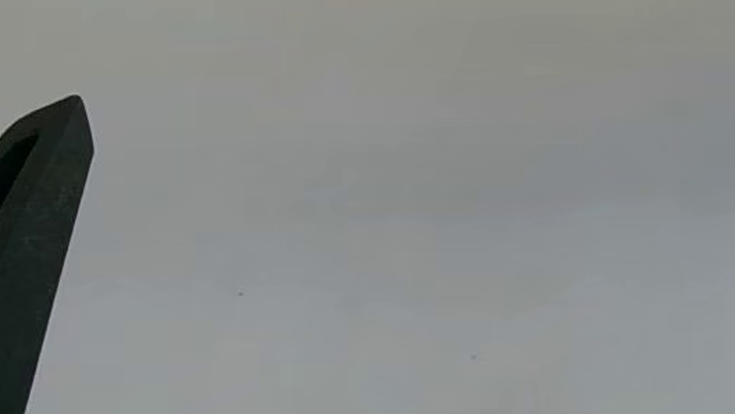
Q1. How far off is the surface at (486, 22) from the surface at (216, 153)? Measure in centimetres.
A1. 15.2 cm

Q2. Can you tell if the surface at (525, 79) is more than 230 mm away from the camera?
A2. yes

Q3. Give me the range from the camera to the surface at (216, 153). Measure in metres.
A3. 0.367 m

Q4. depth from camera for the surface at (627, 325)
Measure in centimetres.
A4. 30.9 cm

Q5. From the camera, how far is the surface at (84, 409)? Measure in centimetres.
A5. 28.6 cm

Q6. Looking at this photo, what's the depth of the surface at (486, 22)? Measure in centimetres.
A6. 43.1 cm

